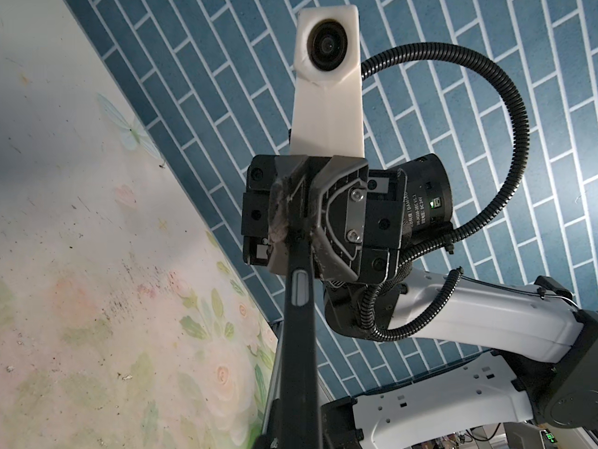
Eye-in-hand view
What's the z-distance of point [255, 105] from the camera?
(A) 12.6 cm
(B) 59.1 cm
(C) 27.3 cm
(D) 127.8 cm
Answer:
B
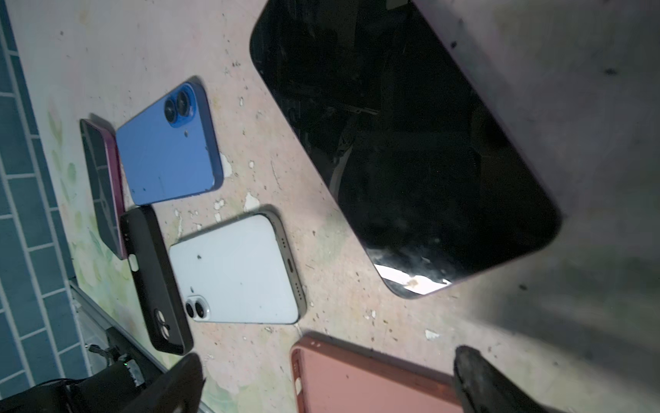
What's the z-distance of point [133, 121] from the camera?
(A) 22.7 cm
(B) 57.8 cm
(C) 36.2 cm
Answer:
A
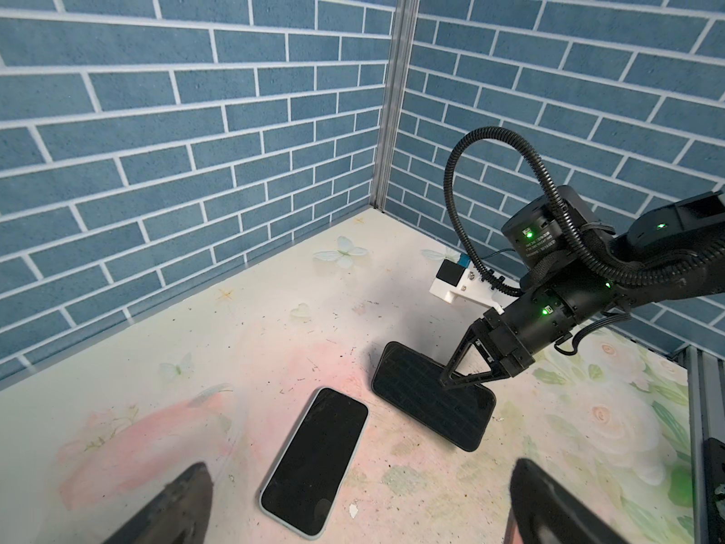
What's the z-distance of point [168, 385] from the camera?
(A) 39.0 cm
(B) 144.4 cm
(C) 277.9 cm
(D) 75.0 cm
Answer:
A
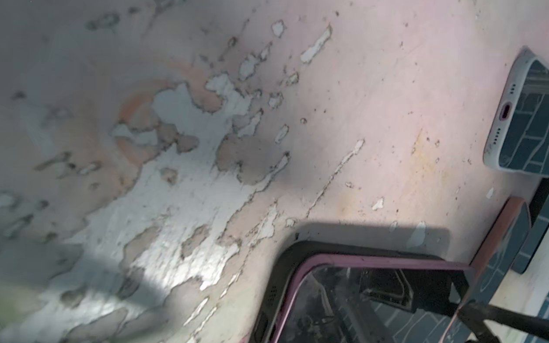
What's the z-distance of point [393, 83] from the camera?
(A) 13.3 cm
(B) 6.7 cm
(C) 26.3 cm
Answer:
A
